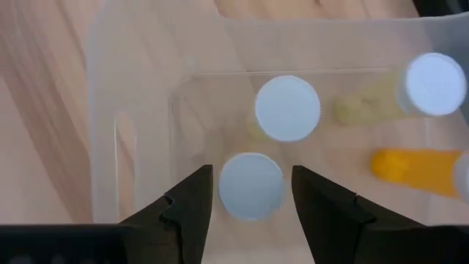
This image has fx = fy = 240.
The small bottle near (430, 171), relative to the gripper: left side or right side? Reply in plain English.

The small bottle near (430, 171) is positioned to the gripper's right.

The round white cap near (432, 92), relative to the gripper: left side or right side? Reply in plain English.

The round white cap near (432, 92) is positioned to the gripper's right.

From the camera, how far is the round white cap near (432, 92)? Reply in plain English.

The distance between the camera and the round white cap near (432, 92) comes out to 3.6 inches.

